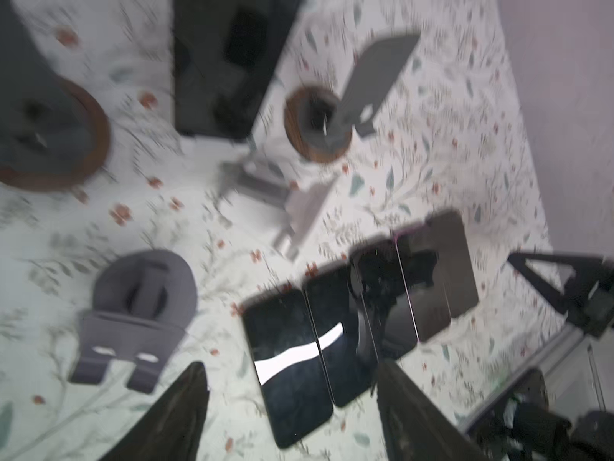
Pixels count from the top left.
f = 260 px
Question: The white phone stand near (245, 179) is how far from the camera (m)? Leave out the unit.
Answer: 0.244

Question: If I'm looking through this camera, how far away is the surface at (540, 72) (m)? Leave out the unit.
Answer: 0.548

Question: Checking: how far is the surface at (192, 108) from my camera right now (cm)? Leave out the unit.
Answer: 20.8

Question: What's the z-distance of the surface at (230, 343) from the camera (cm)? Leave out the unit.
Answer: 25.7

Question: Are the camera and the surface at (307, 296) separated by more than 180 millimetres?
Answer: yes

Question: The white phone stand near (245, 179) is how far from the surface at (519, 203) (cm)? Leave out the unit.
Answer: 53.0

